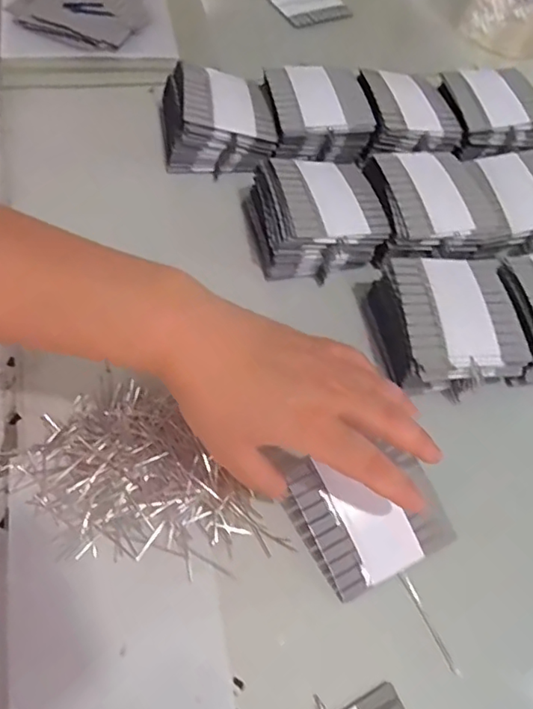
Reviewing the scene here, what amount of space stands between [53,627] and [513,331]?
32.5 centimetres

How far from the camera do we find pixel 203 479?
33.1cm

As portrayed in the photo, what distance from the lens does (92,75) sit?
493mm

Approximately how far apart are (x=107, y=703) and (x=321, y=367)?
0.20m

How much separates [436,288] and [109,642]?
289 mm

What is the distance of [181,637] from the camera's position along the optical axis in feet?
0.97

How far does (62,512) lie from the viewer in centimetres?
31.5

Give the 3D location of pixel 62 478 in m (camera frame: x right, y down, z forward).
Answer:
(-0.120, 0.073, 0.323)

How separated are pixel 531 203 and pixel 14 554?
1.405 ft

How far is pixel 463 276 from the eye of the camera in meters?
0.38

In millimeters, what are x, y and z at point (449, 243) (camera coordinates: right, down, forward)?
(136, -82, 413)

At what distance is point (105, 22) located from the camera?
0.51 m

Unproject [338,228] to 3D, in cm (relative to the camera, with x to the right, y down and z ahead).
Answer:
(5.1, -9.0, 39.6)

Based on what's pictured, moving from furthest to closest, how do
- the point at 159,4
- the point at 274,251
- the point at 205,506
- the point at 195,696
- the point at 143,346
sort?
the point at 159,4, the point at 274,251, the point at 205,506, the point at 195,696, the point at 143,346

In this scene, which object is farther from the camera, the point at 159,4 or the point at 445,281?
the point at 159,4

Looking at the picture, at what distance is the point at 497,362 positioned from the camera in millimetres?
359

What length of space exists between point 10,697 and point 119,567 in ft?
0.25

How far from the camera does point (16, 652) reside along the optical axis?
0.922 feet

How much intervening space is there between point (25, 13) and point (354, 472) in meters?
0.52

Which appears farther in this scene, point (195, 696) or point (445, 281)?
point (445, 281)

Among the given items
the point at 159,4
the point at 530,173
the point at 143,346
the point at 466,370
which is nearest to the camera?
the point at 143,346

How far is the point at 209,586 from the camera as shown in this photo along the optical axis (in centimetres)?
31.1

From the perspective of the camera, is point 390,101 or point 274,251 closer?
point 274,251
